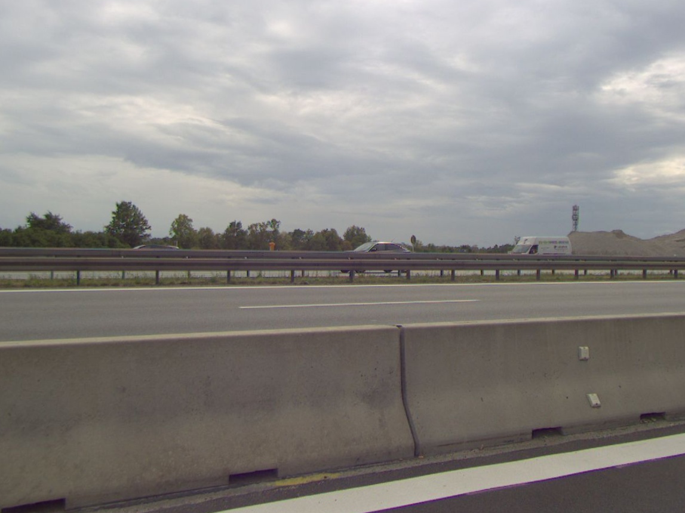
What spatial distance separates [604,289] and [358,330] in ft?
36.8

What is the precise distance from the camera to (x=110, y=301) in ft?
37.1

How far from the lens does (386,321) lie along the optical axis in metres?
10.1

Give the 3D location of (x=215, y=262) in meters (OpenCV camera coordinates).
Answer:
(-3.53, 0.16, 16.27)

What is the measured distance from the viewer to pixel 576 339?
498 cm

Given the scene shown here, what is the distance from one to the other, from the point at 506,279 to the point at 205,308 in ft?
39.6

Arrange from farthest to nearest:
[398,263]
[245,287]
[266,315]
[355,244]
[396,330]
[355,244]
[398,263]
[245,287]
[266,315]
[396,330]

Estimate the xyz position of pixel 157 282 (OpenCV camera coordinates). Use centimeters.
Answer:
(-484, 65, 1527)

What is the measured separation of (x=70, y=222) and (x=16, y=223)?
1063cm

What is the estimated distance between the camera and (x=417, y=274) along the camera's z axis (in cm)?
1999

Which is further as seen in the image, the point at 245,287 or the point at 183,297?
the point at 245,287

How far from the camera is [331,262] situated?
710 inches

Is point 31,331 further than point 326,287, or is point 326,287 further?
point 326,287

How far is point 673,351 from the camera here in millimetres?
5529

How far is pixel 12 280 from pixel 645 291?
16.9m

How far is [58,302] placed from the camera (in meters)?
11.0

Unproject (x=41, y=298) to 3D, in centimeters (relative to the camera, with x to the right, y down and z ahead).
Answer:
(-591, 80, 1136)

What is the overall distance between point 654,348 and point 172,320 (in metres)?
6.83

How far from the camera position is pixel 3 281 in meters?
14.3

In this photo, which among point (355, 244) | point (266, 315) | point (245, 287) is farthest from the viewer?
point (355, 244)

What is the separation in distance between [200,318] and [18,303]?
155 inches

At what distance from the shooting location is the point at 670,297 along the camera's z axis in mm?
15533

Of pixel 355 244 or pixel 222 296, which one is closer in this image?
pixel 222 296
